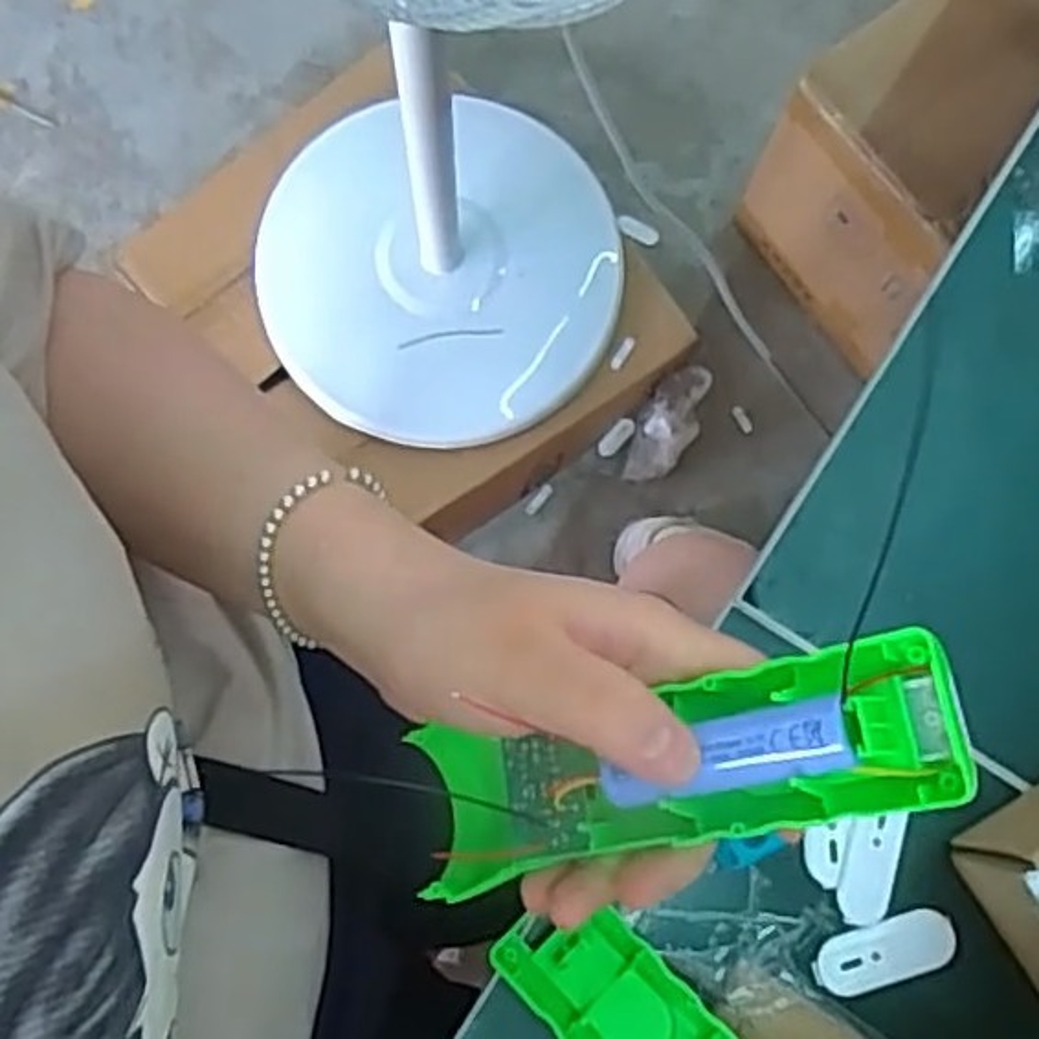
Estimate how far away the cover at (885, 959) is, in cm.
38.5
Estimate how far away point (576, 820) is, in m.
0.28
